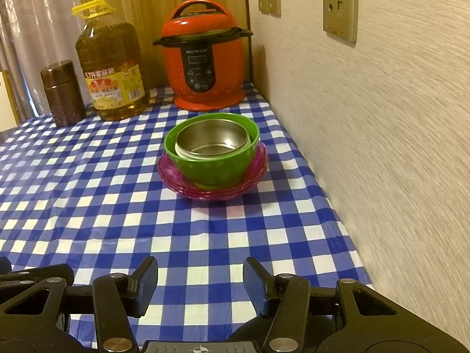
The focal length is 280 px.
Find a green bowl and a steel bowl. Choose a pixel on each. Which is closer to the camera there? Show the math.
Green bowl: at (222, 171), depth: about 40.7 cm
Steel bowl: at (212, 137), depth: about 48.8 cm
Comparison: 40.7 < 48.8
Closer to the camera: green bowl
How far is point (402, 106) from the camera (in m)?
0.220
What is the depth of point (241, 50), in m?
0.672
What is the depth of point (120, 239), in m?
0.428
